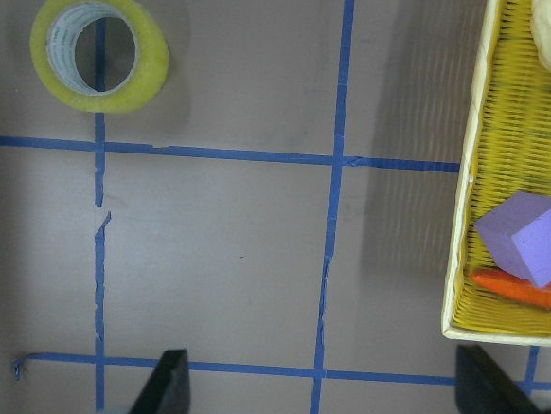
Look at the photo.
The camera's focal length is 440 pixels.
Question: What is the fingertip distance to the tape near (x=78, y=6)? A rough figure will do. Say it as you would aloud.
Answer: thirty-eight centimetres

